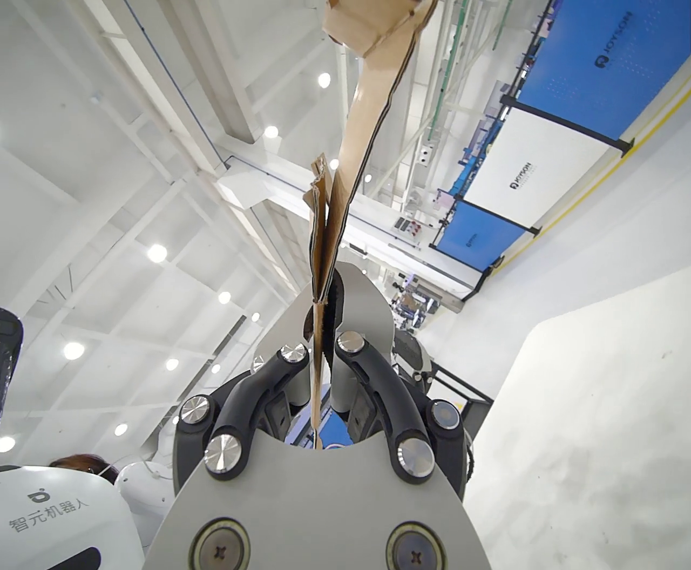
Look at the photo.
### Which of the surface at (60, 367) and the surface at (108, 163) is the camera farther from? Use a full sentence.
Between the surface at (60, 367) and the surface at (108, 163), the one lying at greater depth is the surface at (60, 367).

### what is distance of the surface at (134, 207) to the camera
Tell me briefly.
The scene depth at the surface at (134, 207) is 9.7 ft.

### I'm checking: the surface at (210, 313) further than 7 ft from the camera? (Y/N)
Y

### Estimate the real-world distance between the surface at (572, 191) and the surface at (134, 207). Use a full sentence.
A straight line from the surface at (572, 191) to the surface at (134, 207) would be 15.8 ft long.

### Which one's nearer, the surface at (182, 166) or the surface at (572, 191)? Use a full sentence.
For the surface at (182, 166) versus the surface at (572, 191), closer to the camera is the surface at (572, 191).

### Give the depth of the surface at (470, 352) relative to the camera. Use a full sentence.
Along the camera's viewing axis, the surface at (470, 352) is 9.3 ft out.

